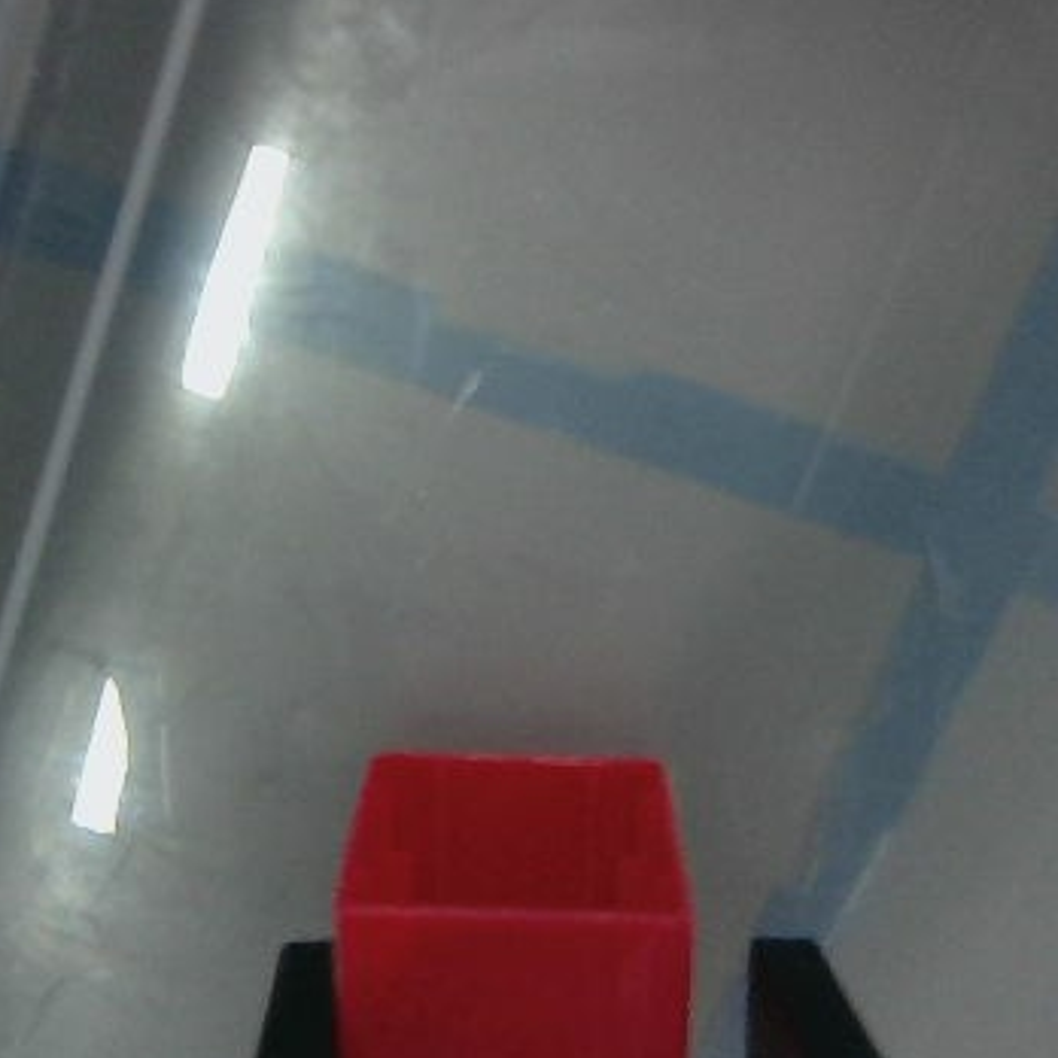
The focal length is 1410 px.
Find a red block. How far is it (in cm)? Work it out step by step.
Position in the image: (512, 913)
Edges: (338, 997), (688, 997)
Span in the image = 688 − 338 = 350 px
Real span ≈ 3.0 cm
Depth = focal length × real span / span in the image = 1410 × 3.0 / 350 = 12.1 cm
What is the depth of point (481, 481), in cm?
14.7
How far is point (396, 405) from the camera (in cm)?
14.5
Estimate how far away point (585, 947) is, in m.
0.119
